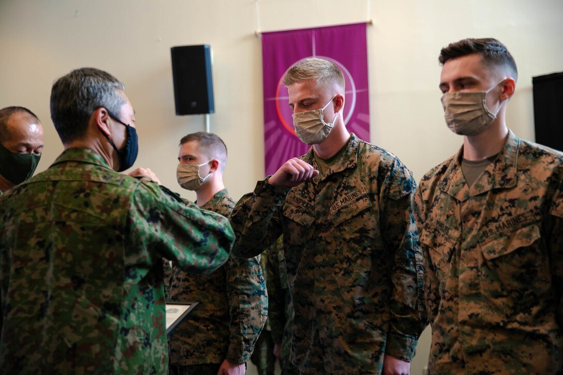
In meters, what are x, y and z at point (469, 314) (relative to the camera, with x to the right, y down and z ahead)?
(0.59, 0.40, 1.57)

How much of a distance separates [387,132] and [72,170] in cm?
344

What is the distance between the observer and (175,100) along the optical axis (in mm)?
4531

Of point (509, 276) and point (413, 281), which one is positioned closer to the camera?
point (509, 276)

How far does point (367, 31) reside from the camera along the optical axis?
4453 millimetres

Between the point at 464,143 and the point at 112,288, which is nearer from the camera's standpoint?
the point at 112,288

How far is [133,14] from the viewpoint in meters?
4.82

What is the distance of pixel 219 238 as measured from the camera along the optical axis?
1489mm

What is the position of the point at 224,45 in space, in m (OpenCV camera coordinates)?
(-0.54, -1.34, 4.69)

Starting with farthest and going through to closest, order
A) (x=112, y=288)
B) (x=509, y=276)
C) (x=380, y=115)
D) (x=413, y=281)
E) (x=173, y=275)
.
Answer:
1. (x=380, y=115)
2. (x=173, y=275)
3. (x=413, y=281)
4. (x=509, y=276)
5. (x=112, y=288)

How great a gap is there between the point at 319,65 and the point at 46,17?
13.0ft

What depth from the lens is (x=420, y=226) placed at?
1.85 metres

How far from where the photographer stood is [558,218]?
1.48 m

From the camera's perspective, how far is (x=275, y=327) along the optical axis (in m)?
3.36

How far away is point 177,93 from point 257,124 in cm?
78

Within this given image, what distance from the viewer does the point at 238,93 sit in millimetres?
4684

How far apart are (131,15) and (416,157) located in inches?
120

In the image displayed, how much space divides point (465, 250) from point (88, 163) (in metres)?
1.20

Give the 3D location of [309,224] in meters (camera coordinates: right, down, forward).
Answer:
(0.11, 0.15, 2.02)

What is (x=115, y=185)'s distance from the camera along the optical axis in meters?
1.34

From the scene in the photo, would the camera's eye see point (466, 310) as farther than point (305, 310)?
No

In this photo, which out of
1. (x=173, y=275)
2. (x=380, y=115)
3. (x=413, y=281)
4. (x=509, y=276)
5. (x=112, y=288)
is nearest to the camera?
(x=112, y=288)

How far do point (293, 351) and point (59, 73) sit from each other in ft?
13.4
